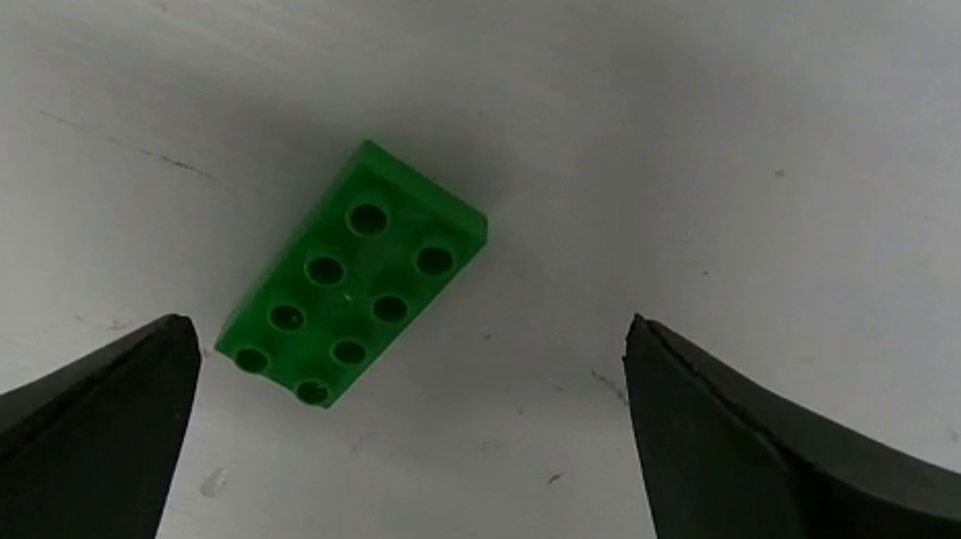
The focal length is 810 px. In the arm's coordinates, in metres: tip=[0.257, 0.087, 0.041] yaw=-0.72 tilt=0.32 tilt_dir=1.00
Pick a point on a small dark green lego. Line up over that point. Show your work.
Small dark green lego: at (387, 238)
Where the gripper would land: (419, 273)
Error right in the picture ~ -0.007 m
Error up in the picture ~ 0.008 m
Picture right, in the arm's axes = (cos(yaw), sin(yaw)) = (cos(-0.72), sin(-0.72)) = (0.752, -0.659)
Picture up, in the arm's axes = (-sin(yaw), cos(yaw)) = (0.659, 0.752)
Move = error right * picture right + error up * picture up = -0.007 * (0.752, -0.659) + 0.008 * (0.659, 0.752) = (0.000, 0.011) m
Target = tip + move = (0.257, 0.087) + (0.000, 0.011) = (0.257, 0.098) m
Distance to move = sqrt(0.000**2 + 0.011**2) = 0.011 m
Lined up to begin with (within 0.02 m)? 0.011 < 0.02, so yes
